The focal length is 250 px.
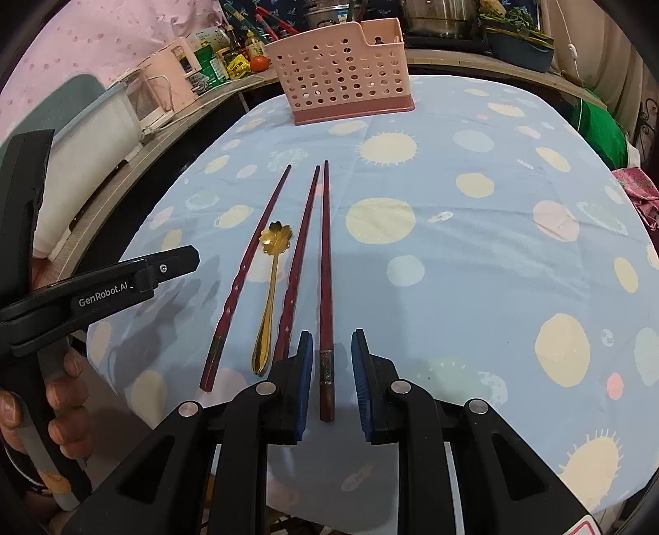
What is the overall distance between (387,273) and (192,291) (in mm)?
162

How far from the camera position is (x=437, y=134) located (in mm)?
239

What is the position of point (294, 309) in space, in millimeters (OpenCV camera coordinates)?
(-24, 21, 163)

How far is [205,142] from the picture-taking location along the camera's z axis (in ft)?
1.92

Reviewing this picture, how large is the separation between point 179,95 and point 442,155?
78.1cm

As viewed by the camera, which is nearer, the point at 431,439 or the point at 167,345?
the point at 431,439

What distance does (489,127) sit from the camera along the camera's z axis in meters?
0.23

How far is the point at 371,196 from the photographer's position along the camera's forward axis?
206mm

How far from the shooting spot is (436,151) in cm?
22.0

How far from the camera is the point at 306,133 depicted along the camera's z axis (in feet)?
1.03

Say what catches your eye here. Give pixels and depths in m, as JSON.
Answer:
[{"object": "pink perforated utensil basket", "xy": [342, 78], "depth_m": 0.271}, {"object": "blue patterned tablecloth", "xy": [473, 255], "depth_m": 0.150}, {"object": "gold flower-headed spoon", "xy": [270, 288], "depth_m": 0.179}]

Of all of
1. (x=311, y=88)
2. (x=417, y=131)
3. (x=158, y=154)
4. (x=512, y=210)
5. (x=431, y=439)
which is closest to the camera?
(x=431, y=439)

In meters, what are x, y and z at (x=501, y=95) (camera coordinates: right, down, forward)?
(0.308, -0.328, 0.295)

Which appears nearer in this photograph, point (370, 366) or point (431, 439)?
point (431, 439)

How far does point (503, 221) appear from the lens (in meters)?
0.16

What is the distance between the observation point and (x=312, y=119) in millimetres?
332

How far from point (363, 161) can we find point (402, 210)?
0.277 ft

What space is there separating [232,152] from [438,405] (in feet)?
1.35
